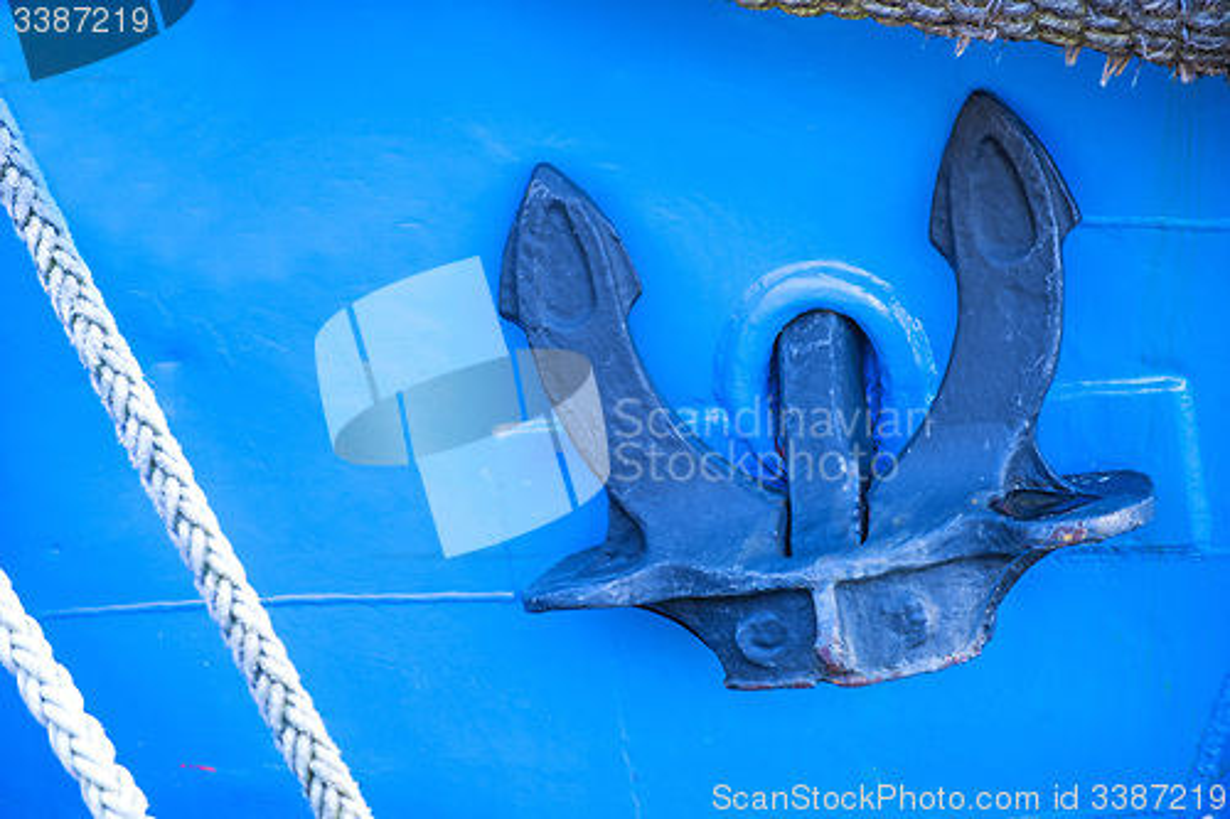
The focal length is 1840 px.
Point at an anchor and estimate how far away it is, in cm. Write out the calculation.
Pixel: (864, 520)
Edges: (530, 589), (1145, 475)
Apparent size = sqrt((1145 - 530)^2 + (589 - 475)^2) = 625 px
Actual size ≈ 72.0 cm
Depth = focal length * actual size / apparent size = 1840 * 72.0 / 625 = 212.0 cm
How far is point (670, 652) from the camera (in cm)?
231.9
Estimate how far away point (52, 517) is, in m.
2.348
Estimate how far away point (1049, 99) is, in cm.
211.0
